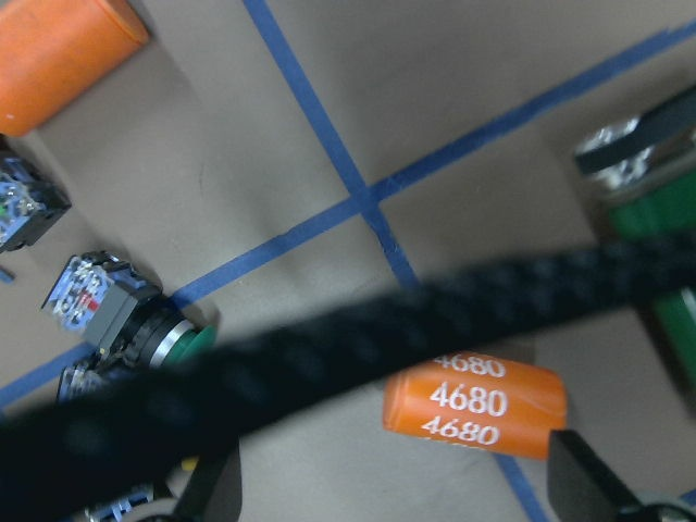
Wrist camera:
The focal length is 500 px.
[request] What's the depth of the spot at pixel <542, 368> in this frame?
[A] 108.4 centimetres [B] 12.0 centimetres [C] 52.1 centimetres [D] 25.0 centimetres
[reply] D
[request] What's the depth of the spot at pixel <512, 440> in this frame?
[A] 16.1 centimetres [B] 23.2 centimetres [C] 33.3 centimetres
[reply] B
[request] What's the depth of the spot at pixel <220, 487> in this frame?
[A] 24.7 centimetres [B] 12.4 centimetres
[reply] B
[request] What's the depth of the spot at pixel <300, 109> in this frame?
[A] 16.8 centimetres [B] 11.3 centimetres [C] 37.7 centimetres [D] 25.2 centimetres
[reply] D
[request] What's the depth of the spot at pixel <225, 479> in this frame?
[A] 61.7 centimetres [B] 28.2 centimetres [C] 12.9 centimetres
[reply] C
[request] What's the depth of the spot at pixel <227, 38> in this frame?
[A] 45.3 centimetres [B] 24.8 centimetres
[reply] B
